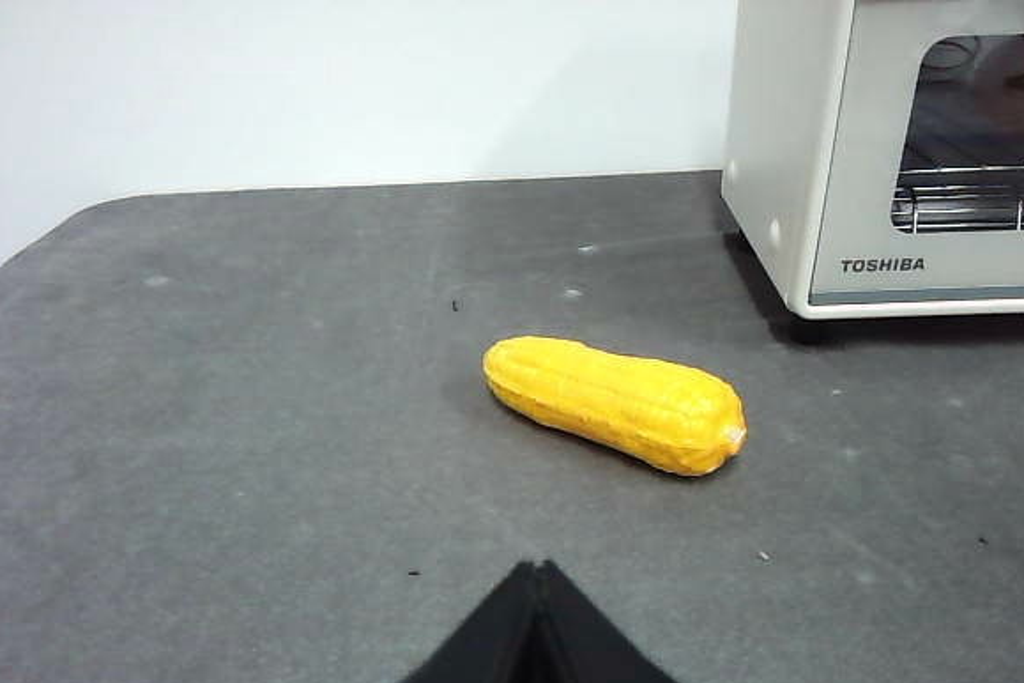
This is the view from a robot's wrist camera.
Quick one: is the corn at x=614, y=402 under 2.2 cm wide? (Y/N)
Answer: N.
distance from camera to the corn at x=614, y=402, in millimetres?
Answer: 343
